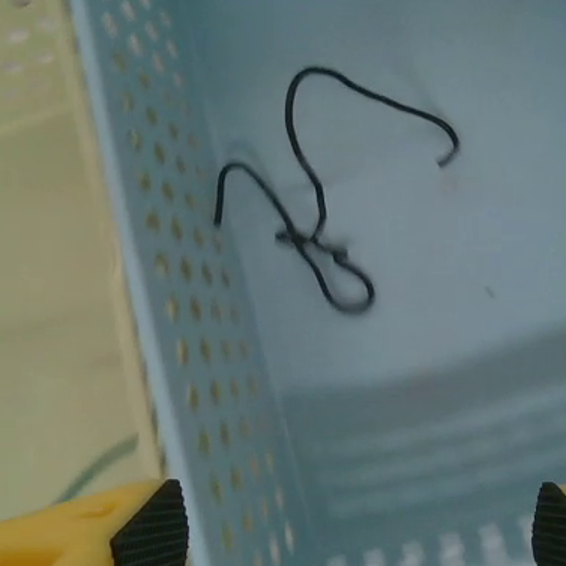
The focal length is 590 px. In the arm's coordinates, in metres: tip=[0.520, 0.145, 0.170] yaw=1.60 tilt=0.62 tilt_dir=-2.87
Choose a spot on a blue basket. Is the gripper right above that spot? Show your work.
Blue basket: pixel (179, 296)
Spot straight below the gripper: (426, 426)
Error right in the picture ≈ -0.078 m
Error up in the picture ≈ 0.046 m
Picture right, in the arm's axes = (cos(yaw), sin(yaw)) = (cos(1.60), sin(1.60)) = (-0.029, 1.000)
Picture up, in the arm's axes = (-sin(yaw), cos(yaw)) = (-1.000, -0.029)
Move = error right × picture right + error up × picture up = -0.078 × (-0.029, 1.000) + 0.046 × (-1.000, -0.029) = (-0.044, -0.079) m
Goal = tip + move = (0.520, 0.145) + (-0.044, -0.079) = (0.476, 0.066) m
Length of the move = √((-0.044)² + (-0.079)²) = 0.090 m
Lined up (within 0.02 m)? 0.090 ≥ 0.02, so no
